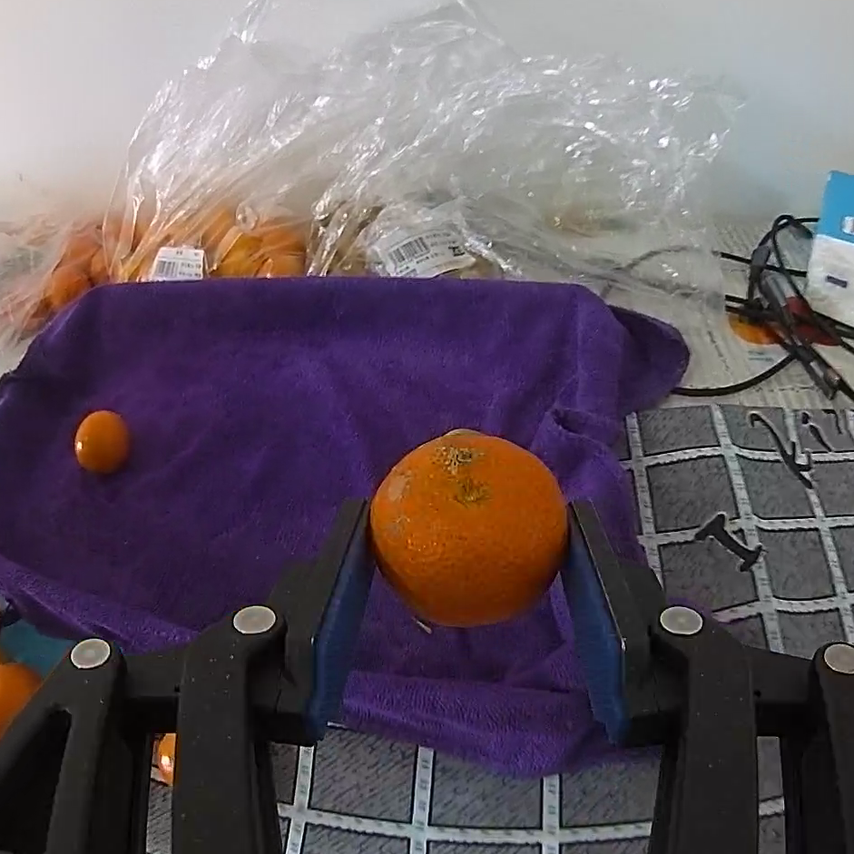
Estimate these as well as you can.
Operator: Is the small orange fruit at (468,517) too wide to go between the gripper's fingers at their full opening of 1.6 cm?
Robot: Yes
Operator: To reach the purple towel at (267,403), which is stationary, would the small orange fruit at (468,517) move closer to the camera or farther from the camera?
Robot: Farther
Operator: To reach the purple towel at (267,403), does the small orange fruit at (468,517) need to go left or right, judging by the image?
Robot: Left
